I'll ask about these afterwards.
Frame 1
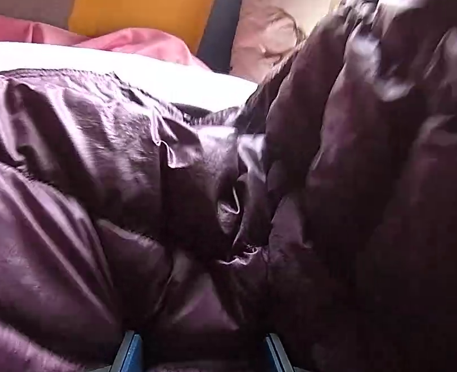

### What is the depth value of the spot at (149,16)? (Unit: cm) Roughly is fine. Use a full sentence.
The camera sees the spot at (149,16) at a depth of 86 cm.

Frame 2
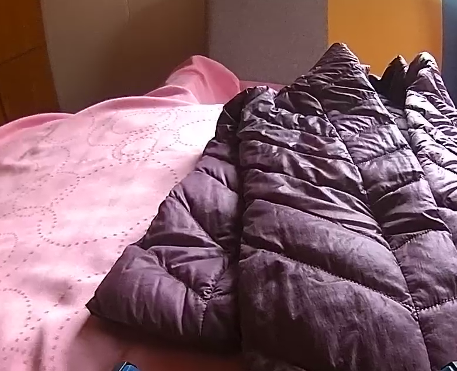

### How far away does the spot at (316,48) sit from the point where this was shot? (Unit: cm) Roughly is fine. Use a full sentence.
The spot at (316,48) sits 105 cm from the camera.

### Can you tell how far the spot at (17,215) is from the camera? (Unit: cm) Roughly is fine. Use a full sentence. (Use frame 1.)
Looking through the camera, the spot at (17,215) is about 9 cm away.

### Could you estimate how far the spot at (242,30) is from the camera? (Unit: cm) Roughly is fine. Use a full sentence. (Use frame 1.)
The spot at (242,30) has a depth from the camera of 95 cm.

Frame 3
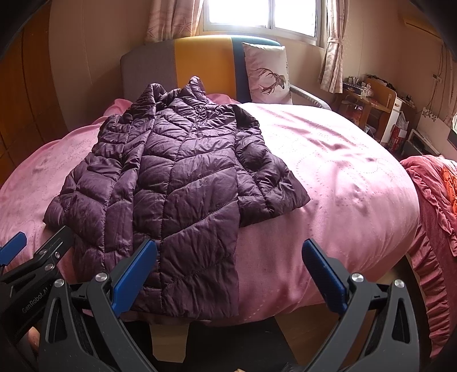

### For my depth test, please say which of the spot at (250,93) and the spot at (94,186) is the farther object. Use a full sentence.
Ranking the spot at (250,93) and the spot at (94,186) by depth, the farther comes out as the spot at (250,93).

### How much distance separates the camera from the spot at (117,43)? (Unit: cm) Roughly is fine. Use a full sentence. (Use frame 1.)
Seen from the camera, the spot at (117,43) lies at a depth of 78 cm.

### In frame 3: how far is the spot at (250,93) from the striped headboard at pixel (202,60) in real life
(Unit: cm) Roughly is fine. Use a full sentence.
The segment joining the striped headboard at pixel (202,60) and the spot at (250,93) has a length of 38 cm.

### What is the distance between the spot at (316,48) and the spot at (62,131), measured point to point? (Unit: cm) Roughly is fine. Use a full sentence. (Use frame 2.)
The segment joining the spot at (316,48) and the spot at (62,131) has a length of 79 cm.

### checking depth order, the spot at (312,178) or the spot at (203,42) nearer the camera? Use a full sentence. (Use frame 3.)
Looking at the spot at (312,178) and the spot at (203,42), the camera sits closer to the spot at (312,178).

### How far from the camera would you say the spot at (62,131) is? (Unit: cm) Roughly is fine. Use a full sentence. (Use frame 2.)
Seen from the camera, the spot at (62,131) lies at a depth of 57 cm.

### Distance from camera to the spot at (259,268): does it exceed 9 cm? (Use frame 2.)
Yes

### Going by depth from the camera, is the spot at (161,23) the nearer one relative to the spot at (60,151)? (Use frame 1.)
No

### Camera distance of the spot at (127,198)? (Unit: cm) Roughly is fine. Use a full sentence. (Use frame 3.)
The distance between the lens and the spot at (127,198) is 18 cm.

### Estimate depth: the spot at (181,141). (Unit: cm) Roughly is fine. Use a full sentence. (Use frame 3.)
In camera coordinates, the spot at (181,141) has a depth of 27 cm.

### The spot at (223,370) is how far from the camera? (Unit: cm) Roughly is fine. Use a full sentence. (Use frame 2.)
The camera is separated from the spot at (223,370) by 18 cm.

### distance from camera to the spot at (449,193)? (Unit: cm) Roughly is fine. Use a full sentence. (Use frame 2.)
The camera is separated from the spot at (449,193) by 24 cm.

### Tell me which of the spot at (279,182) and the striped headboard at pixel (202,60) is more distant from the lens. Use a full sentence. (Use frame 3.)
Depth comparison of the spot at (279,182) and the striped headboard at pixel (202,60): the farther is the striped headboard at pixel (202,60).

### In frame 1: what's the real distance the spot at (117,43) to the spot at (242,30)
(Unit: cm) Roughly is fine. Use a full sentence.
The spot at (117,43) and the spot at (242,30) are 36 cm apart.

